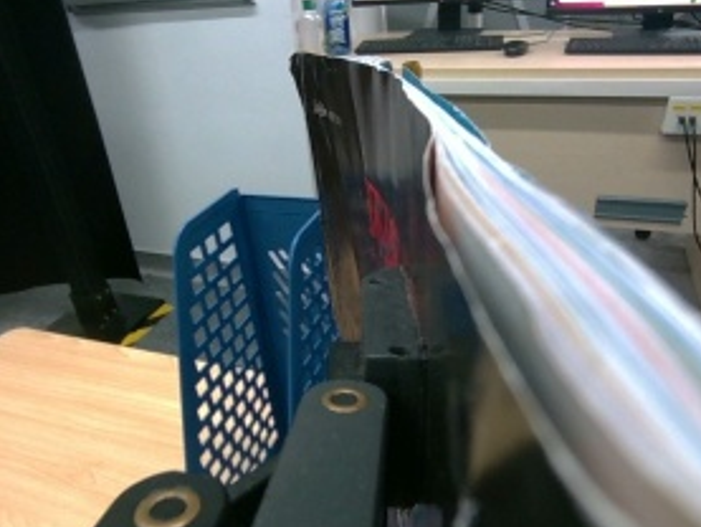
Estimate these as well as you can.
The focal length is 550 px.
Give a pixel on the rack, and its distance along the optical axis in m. x=246, y=340, 0.5 m
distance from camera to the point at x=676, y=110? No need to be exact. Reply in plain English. 1.2 m, roughly.
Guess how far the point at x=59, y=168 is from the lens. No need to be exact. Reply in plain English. Roughly 1.6 m from the viewpoint.
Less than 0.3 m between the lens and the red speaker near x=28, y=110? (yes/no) I can't find the red speaker in this picture.
